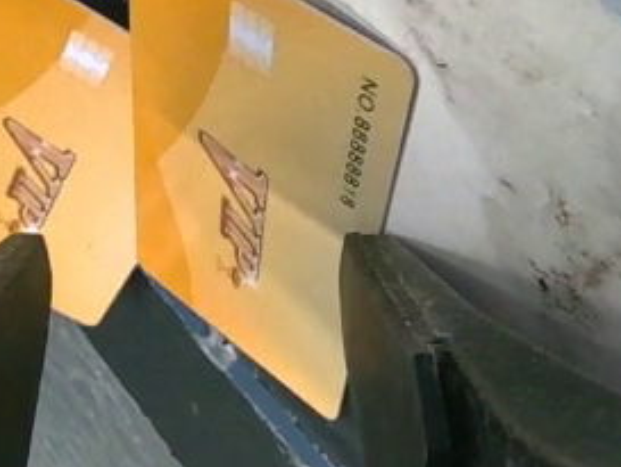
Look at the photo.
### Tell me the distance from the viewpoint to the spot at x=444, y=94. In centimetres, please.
12 centimeters

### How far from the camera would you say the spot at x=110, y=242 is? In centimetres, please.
19 centimeters

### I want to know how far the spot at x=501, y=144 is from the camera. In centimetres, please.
12 centimeters

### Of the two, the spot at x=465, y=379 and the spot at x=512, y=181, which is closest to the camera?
The spot at x=465, y=379

